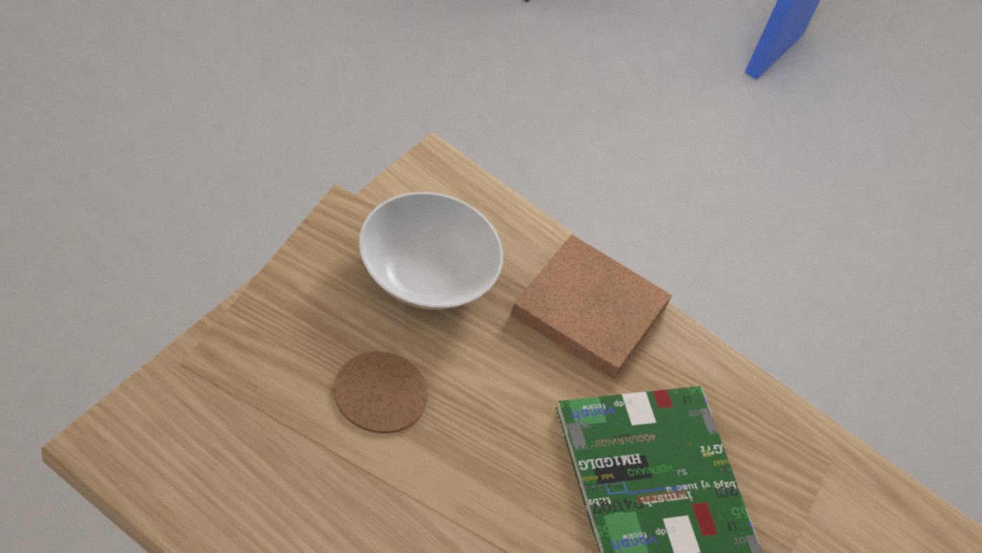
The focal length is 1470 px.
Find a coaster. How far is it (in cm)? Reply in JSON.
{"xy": [381, 392], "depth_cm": 148.3}
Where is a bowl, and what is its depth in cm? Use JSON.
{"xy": [431, 250], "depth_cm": 160.6}
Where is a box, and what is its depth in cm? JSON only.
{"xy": [591, 306], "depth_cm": 157.8}
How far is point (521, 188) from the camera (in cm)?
289.6
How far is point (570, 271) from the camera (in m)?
1.60
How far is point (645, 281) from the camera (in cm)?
161.4
